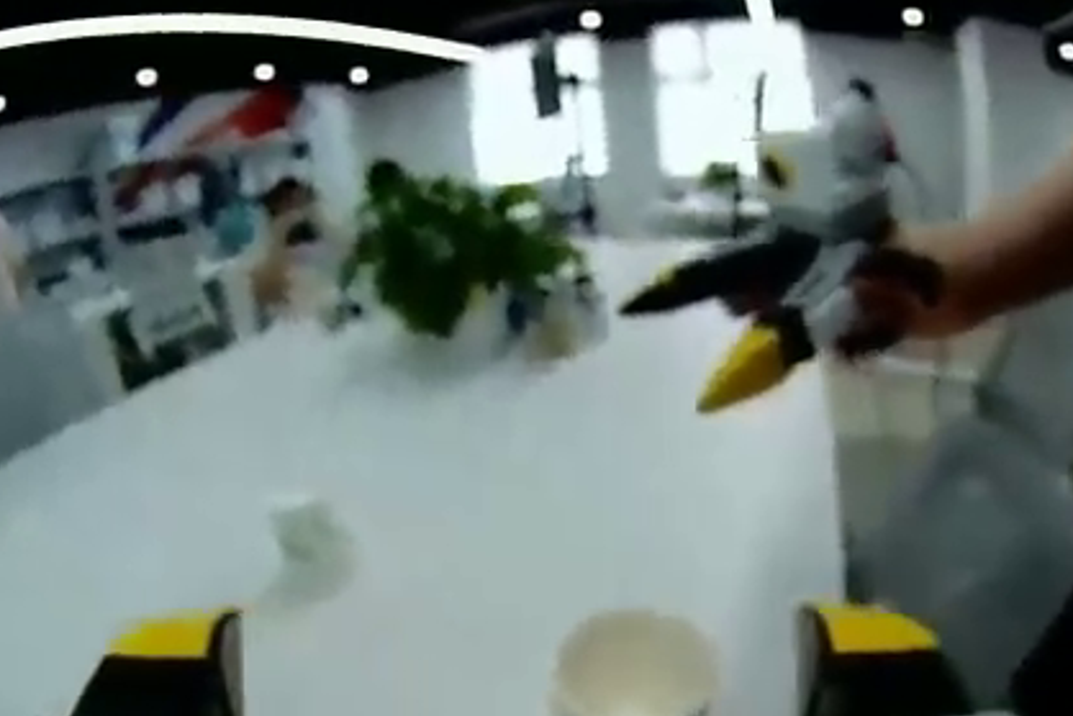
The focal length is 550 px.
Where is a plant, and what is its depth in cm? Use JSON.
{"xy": [440, 245], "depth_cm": 76.3}
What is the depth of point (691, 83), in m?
4.460
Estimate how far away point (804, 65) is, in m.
3.915
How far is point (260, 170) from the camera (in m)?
5.169
